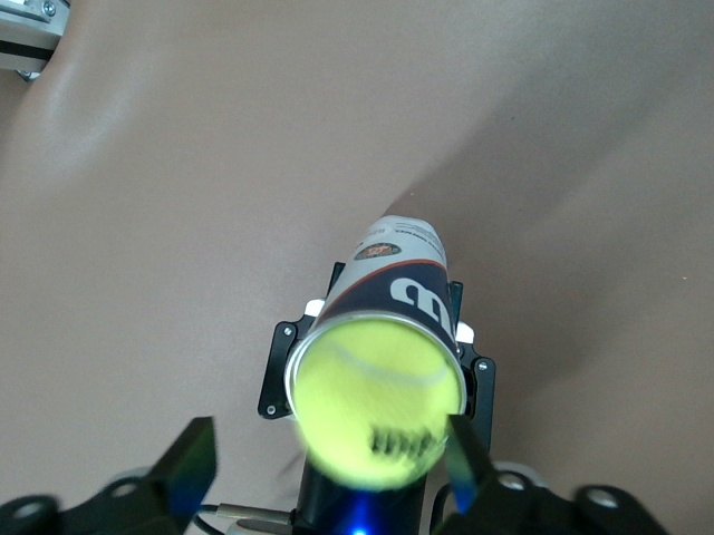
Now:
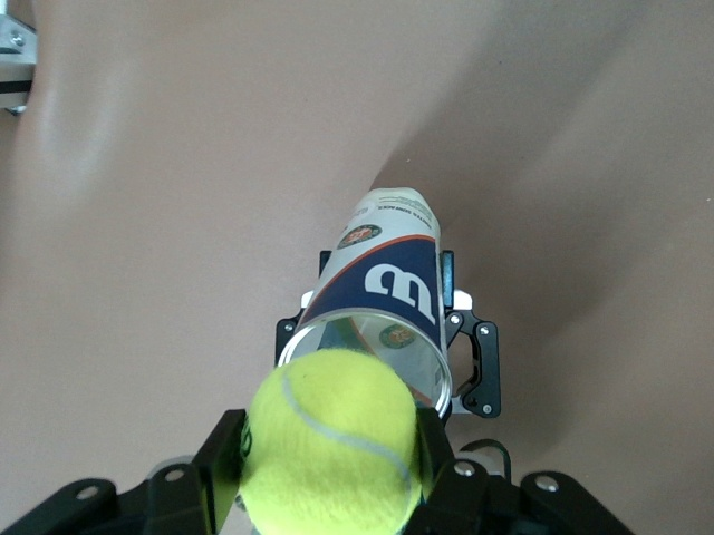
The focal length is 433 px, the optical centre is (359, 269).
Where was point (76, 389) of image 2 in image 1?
[19, 375]
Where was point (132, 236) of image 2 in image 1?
[119, 223]
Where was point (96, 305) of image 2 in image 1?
[64, 288]
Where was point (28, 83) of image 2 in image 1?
[49, 52]
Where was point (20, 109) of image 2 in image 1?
[33, 76]
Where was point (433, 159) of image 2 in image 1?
[437, 198]
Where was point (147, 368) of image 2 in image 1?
[103, 363]
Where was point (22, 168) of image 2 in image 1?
[20, 134]
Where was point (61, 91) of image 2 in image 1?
[81, 66]
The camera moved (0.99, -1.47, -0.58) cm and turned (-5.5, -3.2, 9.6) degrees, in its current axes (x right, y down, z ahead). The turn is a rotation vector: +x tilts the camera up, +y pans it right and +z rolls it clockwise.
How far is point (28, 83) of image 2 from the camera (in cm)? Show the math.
Match in image 1: (49, 52)
Lens distortion: small
Corrected for the turn = (49, 52) rotated by (5.5, 3.2, -9.6) degrees = (36, 62)
Shift in y = 62 - 83 = -21 px
Pixels from centre = 62 - 269 = -207 px
Depth = (focal length · move down - pixels from centre · move ahead) / shift = (433 · (-1.47) - (-207) · (-0.58)) / (-21) = (-636.51 - 120.06) / (-21) = -756.57 / (-21) = 36.0 cm
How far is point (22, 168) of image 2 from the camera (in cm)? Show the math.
Match in image 1: (20, 134)
Lens distortion: small
Corrected for the turn = (20, 134) rotated by (5.5, 3.2, -9.6) degrees = (28, 151)
Shift in y = 151 - 168 = -17 px
Pixels from centre = 151 - 269 = -118 px
Depth = (focal length · move down - pixels from centre · move ahead) / shift = (433 · (-1.47) - (-118) · (-0.58)) / (-17) = (-636.51 - 68.44) / (-17) = -704.95 / (-17) = 41.5 cm
